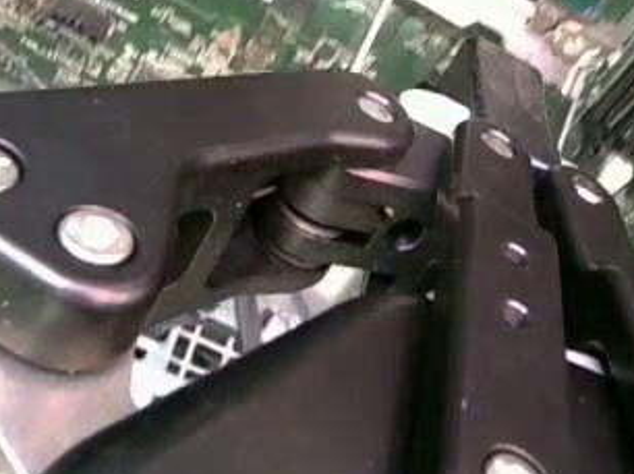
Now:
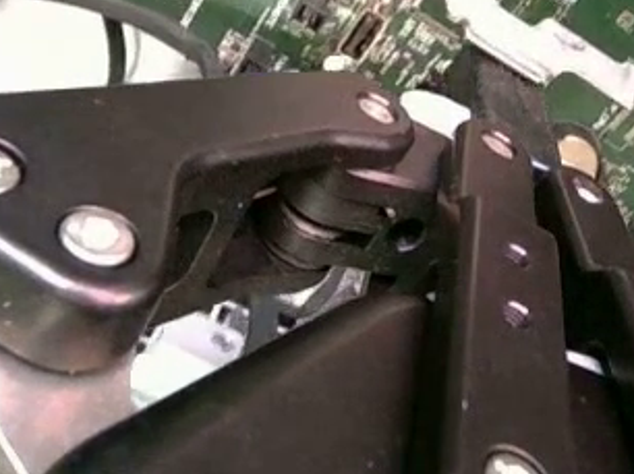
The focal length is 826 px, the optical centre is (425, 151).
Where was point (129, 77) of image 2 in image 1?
hidden
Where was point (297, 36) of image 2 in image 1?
hidden
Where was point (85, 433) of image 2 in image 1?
on the gripper
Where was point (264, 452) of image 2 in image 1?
on the gripper
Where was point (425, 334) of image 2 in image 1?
on the gripper
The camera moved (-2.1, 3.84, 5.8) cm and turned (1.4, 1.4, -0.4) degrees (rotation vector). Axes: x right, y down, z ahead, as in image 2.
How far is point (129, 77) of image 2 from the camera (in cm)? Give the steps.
Same point in image 1: hidden, so can't triangulate
Estimated depth ≈ 22.9 cm
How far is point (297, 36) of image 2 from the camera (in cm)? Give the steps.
Same point in image 1: hidden, so can't triangulate
Estimated depth ≈ 20.7 cm
